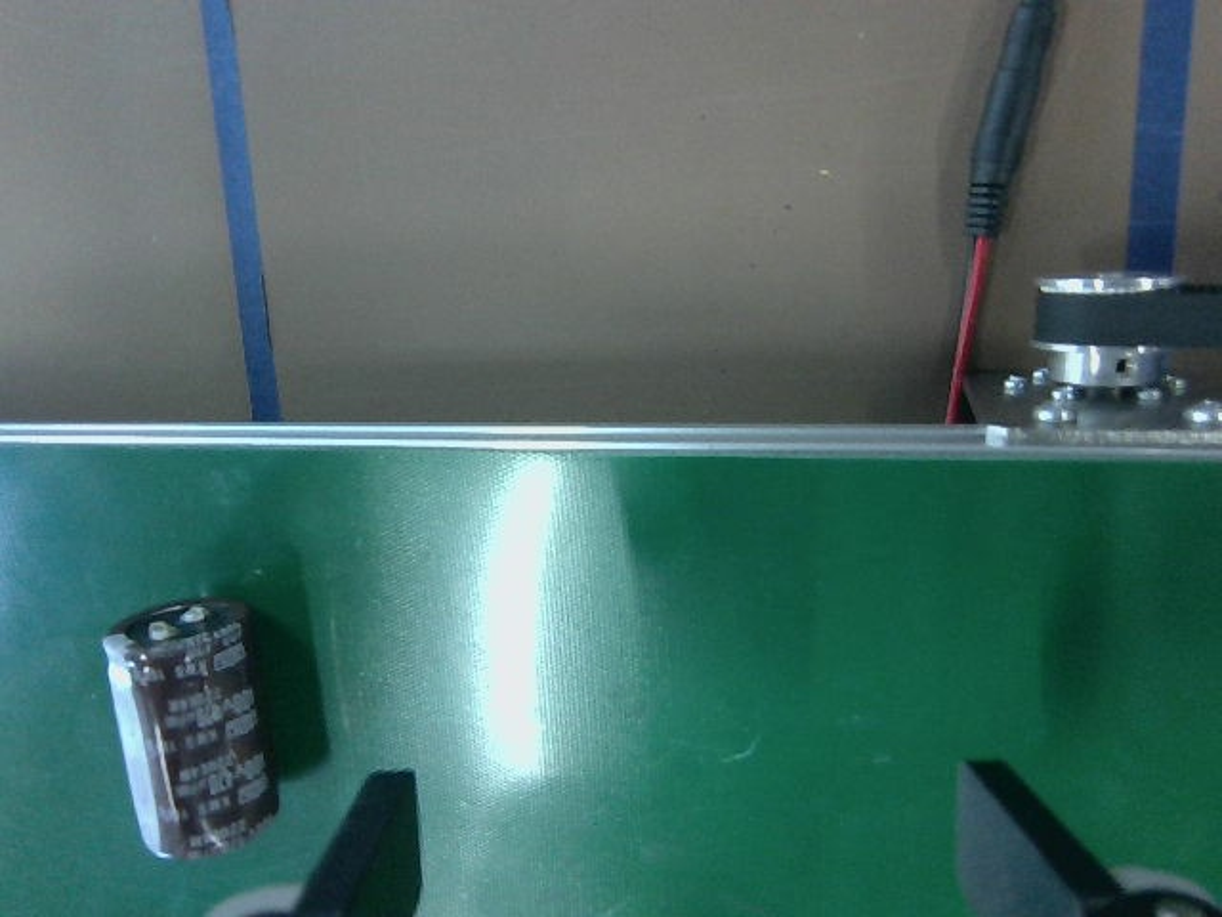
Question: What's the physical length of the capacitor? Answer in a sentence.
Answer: From one end to the other, the capacitor is roughly 56 millimetres.

